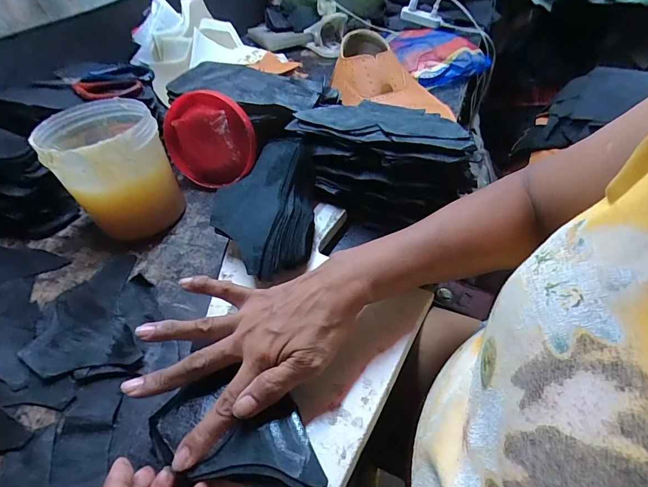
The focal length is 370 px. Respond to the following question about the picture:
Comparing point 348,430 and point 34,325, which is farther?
point 34,325

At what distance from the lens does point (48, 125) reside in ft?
1.45

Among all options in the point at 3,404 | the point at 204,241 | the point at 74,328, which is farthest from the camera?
the point at 204,241

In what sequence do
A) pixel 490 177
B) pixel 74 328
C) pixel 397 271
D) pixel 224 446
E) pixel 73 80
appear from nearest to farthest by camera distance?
1. pixel 224 446
2. pixel 397 271
3. pixel 74 328
4. pixel 73 80
5. pixel 490 177

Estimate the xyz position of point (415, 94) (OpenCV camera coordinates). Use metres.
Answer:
(0.161, -0.257, 0.645)

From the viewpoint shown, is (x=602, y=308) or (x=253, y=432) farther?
(x=253, y=432)

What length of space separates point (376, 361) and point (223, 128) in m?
0.35

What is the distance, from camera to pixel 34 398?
1.116ft

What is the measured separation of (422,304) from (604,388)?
20.0cm

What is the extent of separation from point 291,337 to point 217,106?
343 millimetres

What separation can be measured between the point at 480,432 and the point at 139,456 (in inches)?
10.18

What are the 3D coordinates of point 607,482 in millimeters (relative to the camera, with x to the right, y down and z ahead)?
(102, 86, 123)

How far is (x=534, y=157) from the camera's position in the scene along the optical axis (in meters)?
0.92

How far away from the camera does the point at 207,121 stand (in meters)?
0.49

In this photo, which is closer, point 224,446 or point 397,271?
point 224,446

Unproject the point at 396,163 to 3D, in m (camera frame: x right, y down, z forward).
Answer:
(0.077, -0.082, 0.386)

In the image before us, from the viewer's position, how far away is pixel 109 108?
0.47m

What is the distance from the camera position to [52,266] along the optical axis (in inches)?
18.22

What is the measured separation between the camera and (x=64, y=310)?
40.9 centimetres

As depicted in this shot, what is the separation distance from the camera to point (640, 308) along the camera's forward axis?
14.0cm

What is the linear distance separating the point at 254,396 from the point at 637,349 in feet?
0.71

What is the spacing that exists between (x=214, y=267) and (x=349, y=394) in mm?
229

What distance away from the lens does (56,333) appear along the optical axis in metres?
0.39
